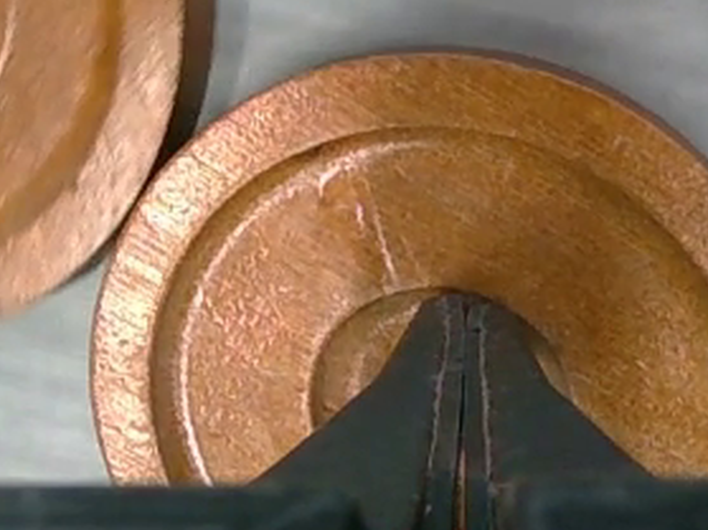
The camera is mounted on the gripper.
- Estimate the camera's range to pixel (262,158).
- 14.4 cm.
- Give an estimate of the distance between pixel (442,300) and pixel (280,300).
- 2.6 cm.
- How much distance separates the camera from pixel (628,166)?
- 13.2 cm.
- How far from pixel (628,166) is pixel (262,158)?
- 5.2 cm.
